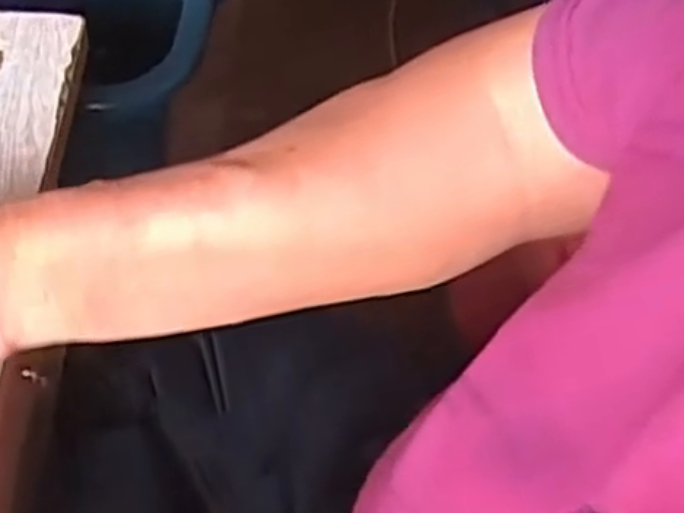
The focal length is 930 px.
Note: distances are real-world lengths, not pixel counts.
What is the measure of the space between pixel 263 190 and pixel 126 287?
0.218 feet

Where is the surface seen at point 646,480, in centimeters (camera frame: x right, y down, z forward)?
(7.9, 6.1, 28.3)

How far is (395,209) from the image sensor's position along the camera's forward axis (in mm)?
384

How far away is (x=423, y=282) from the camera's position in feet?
1.383

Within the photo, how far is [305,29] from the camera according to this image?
75.17 inches

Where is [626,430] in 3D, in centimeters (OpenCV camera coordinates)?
(7.6, 5.0, 29.3)

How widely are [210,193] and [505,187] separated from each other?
113 mm

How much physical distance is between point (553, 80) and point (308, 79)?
1.600m

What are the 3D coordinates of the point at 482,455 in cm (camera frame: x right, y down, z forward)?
(4.5, 7.0, 34.8)

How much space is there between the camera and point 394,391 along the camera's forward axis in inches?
24.71

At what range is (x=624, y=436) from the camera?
293mm

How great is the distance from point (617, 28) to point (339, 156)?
0.103 metres

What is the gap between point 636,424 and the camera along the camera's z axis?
29.0cm

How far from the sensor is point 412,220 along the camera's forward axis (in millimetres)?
388

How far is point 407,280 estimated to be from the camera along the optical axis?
418 mm

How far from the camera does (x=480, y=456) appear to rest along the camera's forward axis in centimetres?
34.8
